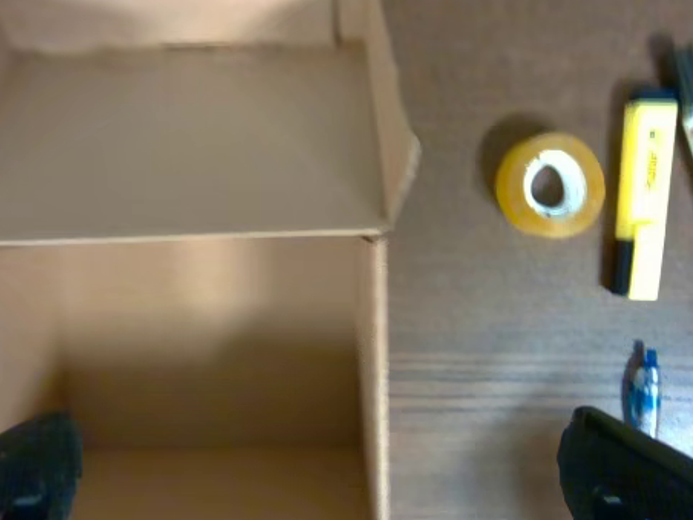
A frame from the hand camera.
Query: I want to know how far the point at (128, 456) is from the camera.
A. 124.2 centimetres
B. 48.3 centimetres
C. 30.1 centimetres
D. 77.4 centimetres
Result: C
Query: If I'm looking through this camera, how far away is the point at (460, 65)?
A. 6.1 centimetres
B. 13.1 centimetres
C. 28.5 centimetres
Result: C
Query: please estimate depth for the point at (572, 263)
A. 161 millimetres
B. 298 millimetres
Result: B
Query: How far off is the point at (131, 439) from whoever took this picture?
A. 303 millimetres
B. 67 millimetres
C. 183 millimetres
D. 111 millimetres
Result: A
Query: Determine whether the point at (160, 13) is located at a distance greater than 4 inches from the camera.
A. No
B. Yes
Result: B
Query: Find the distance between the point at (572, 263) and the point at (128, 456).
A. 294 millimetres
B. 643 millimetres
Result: A
